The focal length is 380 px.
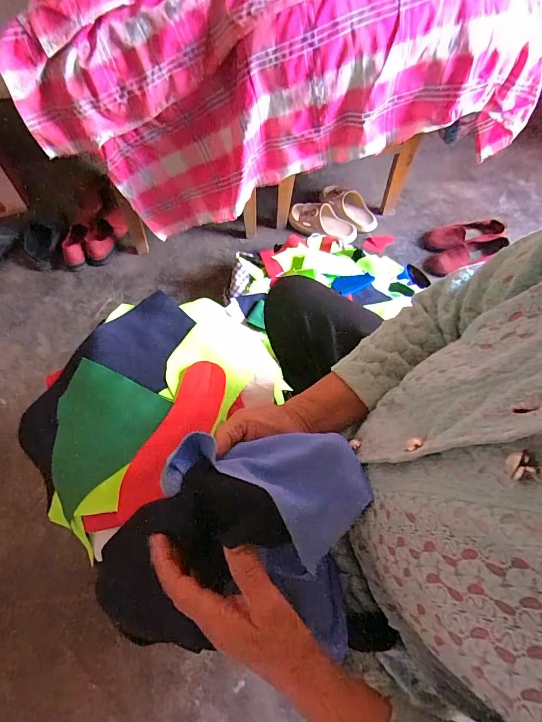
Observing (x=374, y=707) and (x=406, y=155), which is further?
(x=406, y=155)

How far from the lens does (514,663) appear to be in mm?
195

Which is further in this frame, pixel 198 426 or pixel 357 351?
pixel 198 426

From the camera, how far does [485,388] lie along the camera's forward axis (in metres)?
0.254

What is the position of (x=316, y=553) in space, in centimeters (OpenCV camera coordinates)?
(3.6, 16.4, 33.1)

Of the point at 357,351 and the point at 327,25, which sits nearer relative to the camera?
the point at 357,351

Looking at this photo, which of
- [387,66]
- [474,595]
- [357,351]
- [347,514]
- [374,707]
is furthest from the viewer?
[387,66]

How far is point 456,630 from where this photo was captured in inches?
8.79

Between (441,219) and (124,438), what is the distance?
1.227 metres

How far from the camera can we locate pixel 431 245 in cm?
121.5

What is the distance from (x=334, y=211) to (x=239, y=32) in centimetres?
54.3

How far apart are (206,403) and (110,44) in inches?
29.93

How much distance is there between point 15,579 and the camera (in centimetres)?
74.4

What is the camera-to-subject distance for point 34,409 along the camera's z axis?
19.46 inches

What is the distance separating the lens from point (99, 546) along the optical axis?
447mm

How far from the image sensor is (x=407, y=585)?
26.9 centimetres

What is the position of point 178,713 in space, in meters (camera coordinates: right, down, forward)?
(-0.171, 0.638, 0.676)

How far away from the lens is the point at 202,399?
19.15 inches

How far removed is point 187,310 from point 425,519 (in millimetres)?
416

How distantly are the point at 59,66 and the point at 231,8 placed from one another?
355 mm

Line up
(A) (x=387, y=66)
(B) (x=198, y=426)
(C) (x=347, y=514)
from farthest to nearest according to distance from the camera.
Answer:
(A) (x=387, y=66) → (B) (x=198, y=426) → (C) (x=347, y=514)

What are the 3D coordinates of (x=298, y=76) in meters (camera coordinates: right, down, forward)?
(0.046, -0.557, 0.769)

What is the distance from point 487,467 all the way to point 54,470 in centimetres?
47.6
